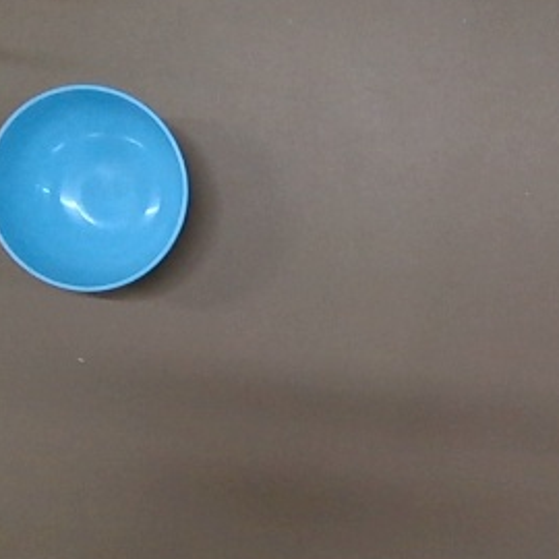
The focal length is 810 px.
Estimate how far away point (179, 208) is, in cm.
54.1
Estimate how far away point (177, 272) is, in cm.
57.6
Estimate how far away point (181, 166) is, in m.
0.520
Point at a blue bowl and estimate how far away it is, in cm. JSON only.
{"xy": [83, 164], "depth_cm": 55.3}
